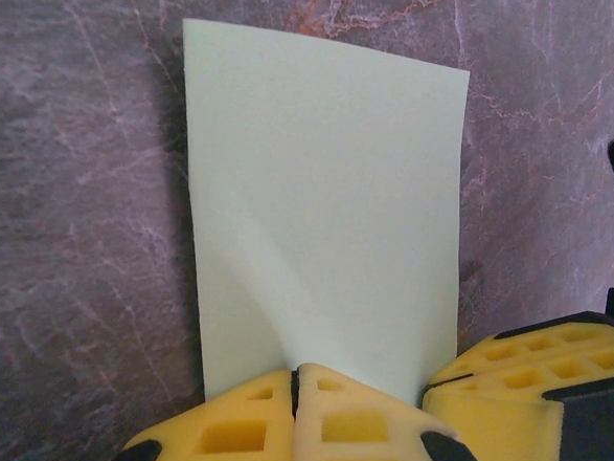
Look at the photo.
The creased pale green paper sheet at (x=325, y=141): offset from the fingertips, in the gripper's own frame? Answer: Right: 0.5 centimeters / up: 5.1 centimeters / forward: 2.3 centimeters
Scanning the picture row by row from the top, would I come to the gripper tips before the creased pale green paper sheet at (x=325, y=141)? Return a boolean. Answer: False
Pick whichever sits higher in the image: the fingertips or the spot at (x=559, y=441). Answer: The fingertips
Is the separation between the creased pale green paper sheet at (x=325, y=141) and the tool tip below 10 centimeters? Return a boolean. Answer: True
